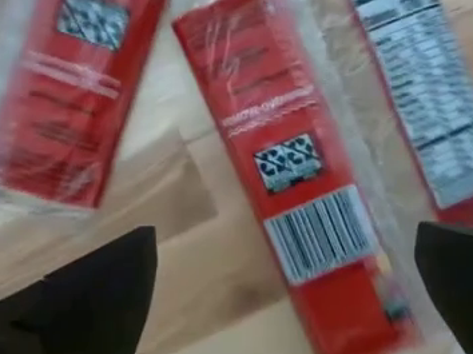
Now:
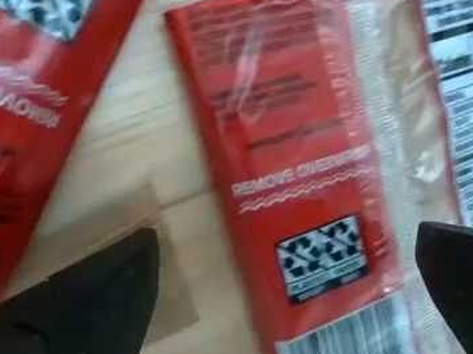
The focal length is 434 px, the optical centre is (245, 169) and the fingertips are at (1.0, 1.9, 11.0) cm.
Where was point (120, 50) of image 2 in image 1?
[151, 49]
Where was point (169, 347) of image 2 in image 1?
[199, 232]
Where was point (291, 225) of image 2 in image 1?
[262, 141]
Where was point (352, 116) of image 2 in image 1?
[297, 66]
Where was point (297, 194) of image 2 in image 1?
[263, 121]
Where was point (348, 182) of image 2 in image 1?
[300, 110]
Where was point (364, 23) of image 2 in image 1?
[300, 3]
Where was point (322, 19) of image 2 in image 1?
[267, 7]
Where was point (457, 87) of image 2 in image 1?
[384, 34]
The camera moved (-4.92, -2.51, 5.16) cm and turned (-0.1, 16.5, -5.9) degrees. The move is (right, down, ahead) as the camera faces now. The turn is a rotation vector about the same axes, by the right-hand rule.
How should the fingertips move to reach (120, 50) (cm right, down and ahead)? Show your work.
Match in image 1: (151, 49)
Lens distortion: small
Without the rotation = (151, 49) rotated by (0.1, -16.5, 5.9) degrees = (23, 18)
Disparity in x = 23 - 120 = -97 px
Pixels from centre = 23 - 245 = -222 px
Depth = (focal length * move right - pixels from centre * move ahead) / disparity = (434 * (-4.92) - (-222) * 5.16) / (-97) = (-2135.28 - (-1145.52)) / (-97) = -989.76 / (-97) = 10.2 cm
Right of the camera = (x - centre x) * depth / focal length = (120 - 245) * 10.2 / 434 = -2.9 cm
Down from the camera = (y - centre y) * depth / focal length = (50 - 169) * 10.2 / 434 = -2.8 cm
From the fingertips = (right, down, depth) - fingertips = (-2.9, -2.8, 10.2) - (1.0, 1.9, 11.0) = (-3.9, -4.7, -0.8) cm
Between the fingers? no
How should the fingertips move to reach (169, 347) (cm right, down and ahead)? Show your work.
Match in image 1: (199, 232)
Lens distortion: small
Without the rotation = (199, 232) rotated by (0.1, -16.5, 5.9) degrees = (58, 224)
Disparity in y = 224 - 347 = -123 px
Pixels from centre = 224 - 169 = 55 px
Depth = (focal length * move down - pixels from centre * move ahead) / disparity = (434 * (-2.51) - 55 * 5.16) / (-123) = (-1089.34 - 283.8) / (-123) = -1373.14 / (-123) = 11.2 cm
Right of the camera = (x - centre x) * depth / focal length = (169 - 245) * 11.2 / 434 = -2.0 cm
Down from the camera = (y - centre y) * depth / focal length = (347 - 169) * 11.2 / 434 = 4.6 cm
From the fingertips = (right, down, depth) - fingertips = (-2.0, 4.6, 11.2) - (1.0, 1.9, 11.0) = (-3.0, 2.7, 0.2) cm
Between the fingers? no
